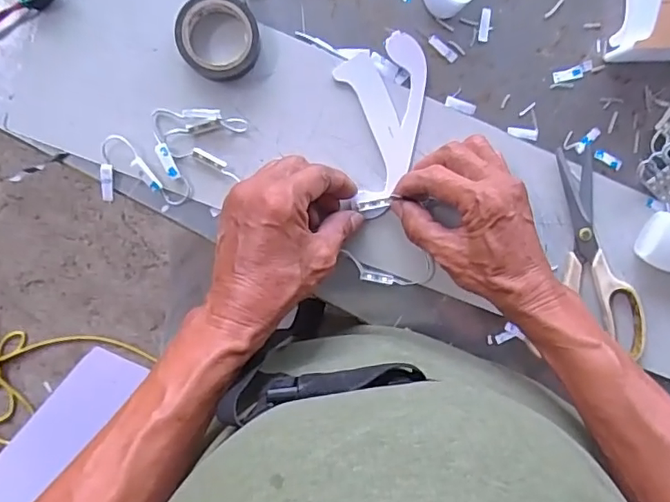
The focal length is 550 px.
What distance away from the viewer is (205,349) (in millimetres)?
343

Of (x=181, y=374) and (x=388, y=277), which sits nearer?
(x=181, y=374)

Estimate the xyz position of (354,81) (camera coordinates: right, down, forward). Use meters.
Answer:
(0.015, -0.129, 0.420)

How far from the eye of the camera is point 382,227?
0.436m

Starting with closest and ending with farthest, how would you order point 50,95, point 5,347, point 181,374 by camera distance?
point 181,374, point 50,95, point 5,347

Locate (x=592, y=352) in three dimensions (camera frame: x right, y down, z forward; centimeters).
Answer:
(16.6, 6.6, 34.8)

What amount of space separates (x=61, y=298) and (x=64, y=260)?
0.081m

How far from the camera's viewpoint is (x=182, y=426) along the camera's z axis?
1.073ft

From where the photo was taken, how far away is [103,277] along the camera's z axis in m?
1.181

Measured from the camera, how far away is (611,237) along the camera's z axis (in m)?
0.452

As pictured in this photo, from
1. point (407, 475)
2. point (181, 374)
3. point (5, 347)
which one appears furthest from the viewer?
point (5, 347)

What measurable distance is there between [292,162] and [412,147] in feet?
0.335

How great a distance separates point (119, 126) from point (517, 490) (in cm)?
35.0

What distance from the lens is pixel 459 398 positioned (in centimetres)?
27.7

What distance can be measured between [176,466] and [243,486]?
0.296 feet

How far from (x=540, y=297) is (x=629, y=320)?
0.146 m

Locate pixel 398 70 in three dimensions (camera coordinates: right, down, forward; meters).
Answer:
(0.049, -0.139, 0.424)

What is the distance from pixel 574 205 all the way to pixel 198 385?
12.54 inches

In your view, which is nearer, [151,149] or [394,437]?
[394,437]

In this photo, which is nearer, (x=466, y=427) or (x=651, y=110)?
(x=466, y=427)

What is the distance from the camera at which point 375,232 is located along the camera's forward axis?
0.436 meters

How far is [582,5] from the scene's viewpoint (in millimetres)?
432

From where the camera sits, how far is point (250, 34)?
1.300 feet
